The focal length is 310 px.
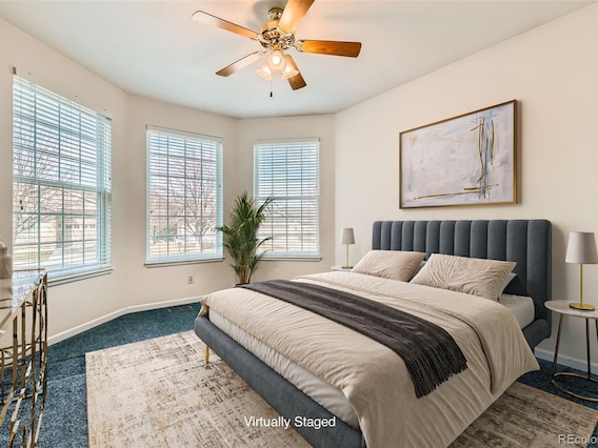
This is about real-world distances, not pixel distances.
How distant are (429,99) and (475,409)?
3038 millimetres

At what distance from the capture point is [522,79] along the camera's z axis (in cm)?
275

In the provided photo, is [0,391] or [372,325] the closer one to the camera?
[372,325]

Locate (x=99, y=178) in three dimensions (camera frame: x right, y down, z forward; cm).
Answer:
(-235, -54, 352)

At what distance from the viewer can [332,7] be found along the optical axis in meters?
2.32

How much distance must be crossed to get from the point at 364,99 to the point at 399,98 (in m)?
0.53

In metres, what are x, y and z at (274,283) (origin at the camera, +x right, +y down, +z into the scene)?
(-0.22, 0.53, 2.70)

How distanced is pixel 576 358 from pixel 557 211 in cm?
118

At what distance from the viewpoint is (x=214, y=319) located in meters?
2.43

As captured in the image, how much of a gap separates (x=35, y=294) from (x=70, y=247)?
173 cm

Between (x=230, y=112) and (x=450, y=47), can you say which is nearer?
(x=450, y=47)

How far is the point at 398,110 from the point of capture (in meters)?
3.77

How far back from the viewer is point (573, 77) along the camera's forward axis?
249 centimetres

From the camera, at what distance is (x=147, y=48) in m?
2.82

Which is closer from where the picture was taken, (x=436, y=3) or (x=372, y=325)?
(x=372, y=325)

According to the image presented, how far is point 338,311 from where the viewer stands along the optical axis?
193 centimetres

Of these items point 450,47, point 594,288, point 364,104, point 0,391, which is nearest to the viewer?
point 0,391

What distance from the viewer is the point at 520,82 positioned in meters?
2.77

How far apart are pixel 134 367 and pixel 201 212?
7.98 feet

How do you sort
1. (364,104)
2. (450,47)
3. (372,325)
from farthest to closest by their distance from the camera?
(364,104), (450,47), (372,325)

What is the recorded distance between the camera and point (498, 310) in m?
2.04

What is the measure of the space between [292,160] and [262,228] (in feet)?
3.79

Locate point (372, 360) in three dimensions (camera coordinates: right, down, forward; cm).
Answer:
(31, 59, 133)
